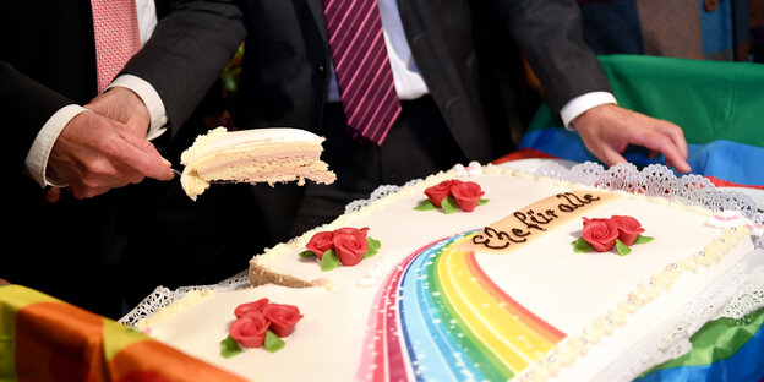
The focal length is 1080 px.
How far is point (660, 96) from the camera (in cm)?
118.0
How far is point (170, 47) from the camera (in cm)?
111.6
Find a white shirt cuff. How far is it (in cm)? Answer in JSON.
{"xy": [47, 145], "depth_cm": 93.3}
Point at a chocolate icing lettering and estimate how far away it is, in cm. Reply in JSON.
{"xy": [533, 220], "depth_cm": 99.3}
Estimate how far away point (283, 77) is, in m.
1.19
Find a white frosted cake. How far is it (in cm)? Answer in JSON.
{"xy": [254, 158], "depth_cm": 90.9}
